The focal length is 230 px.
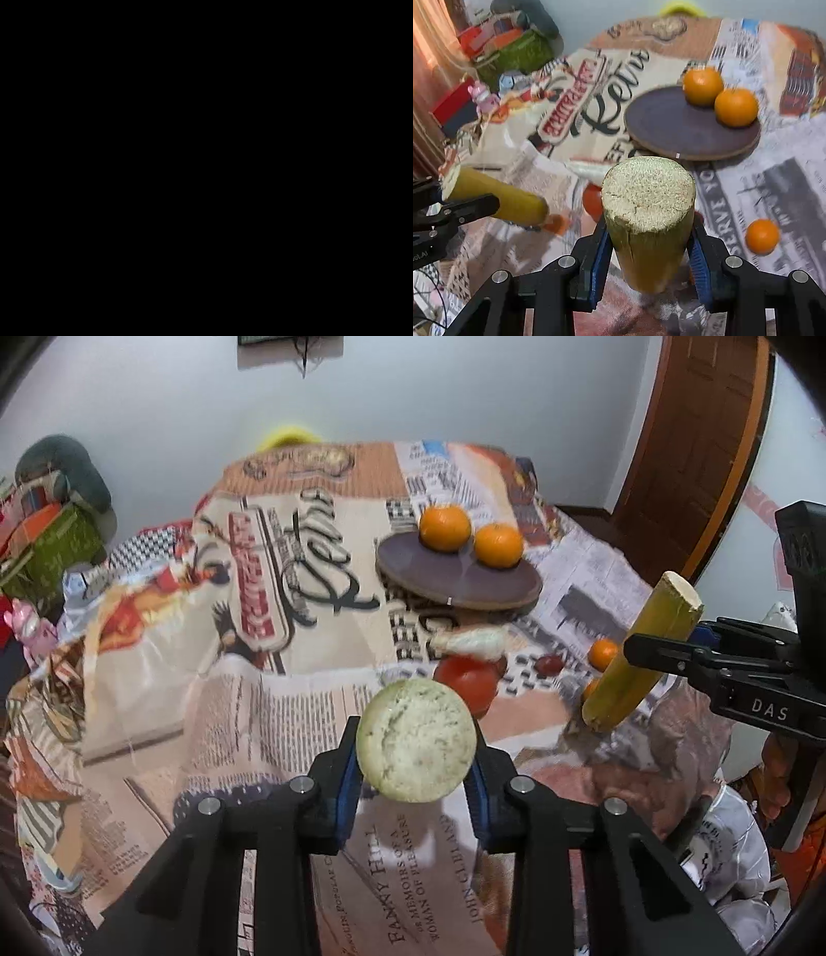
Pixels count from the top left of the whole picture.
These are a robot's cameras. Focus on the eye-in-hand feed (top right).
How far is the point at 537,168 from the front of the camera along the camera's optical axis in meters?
0.333

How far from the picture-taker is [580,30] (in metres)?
1.365

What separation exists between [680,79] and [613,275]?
1.197 feet

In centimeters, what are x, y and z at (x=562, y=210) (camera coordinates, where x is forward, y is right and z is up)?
(27.0, -7.1, -5.2)

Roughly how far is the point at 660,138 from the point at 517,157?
21.6cm

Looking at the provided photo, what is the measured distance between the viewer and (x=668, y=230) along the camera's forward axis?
7.4 centimetres

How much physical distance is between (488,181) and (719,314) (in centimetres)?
22.8

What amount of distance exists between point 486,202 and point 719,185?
0.756 feet

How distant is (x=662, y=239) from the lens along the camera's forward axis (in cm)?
7.7

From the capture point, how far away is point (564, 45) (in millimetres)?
1507

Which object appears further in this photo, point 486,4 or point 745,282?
point 486,4

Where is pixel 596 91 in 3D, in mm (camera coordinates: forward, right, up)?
(427, -48, 149)

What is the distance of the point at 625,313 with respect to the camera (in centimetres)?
16.9

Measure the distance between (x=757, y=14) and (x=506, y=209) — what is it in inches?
55.57

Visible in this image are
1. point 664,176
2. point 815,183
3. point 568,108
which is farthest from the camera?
point 568,108

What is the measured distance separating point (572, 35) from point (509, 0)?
0.573 metres

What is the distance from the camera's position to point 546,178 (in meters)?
0.316

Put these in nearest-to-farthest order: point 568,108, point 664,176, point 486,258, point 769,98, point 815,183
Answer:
point 664,176 < point 815,183 < point 486,258 < point 769,98 < point 568,108

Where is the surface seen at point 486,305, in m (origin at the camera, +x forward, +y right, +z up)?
(0.055, -0.046, -0.045)

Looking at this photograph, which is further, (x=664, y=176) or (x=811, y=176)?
(x=811, y=176)

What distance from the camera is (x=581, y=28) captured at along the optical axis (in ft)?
4.433

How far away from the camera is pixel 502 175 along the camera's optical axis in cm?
31.7

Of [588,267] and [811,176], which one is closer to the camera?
[588,267]
